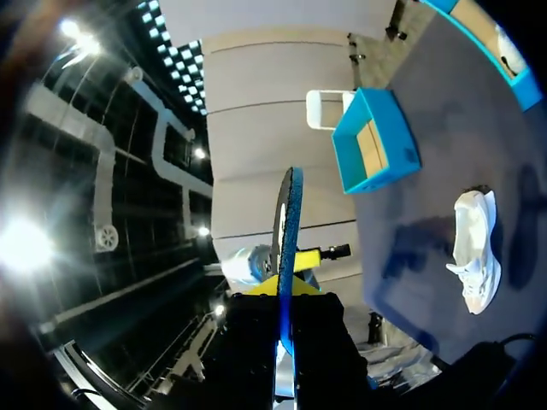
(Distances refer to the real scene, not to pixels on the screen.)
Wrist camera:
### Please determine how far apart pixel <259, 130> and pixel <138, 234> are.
3.9 m.

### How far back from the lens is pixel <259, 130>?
1.9 m.

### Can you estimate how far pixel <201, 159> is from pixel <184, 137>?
1.0 m.

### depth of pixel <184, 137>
4.9 m.

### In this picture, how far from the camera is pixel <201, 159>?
5.4 m.

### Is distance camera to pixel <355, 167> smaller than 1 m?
Yes.

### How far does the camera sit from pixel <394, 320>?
0.6 m.

